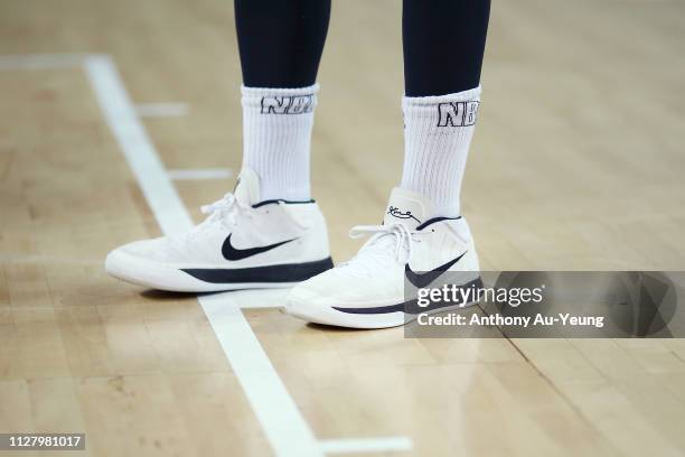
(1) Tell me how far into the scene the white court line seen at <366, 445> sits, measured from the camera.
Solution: The white court line seen at <366, 445> sits about 2.03 m away.
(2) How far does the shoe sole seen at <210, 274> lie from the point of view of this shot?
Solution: Maybe 2.48 m.
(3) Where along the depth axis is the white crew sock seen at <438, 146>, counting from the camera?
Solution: It's roughly 2.38 m from the lens.
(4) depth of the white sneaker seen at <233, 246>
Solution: About 2.49 m from the camera.
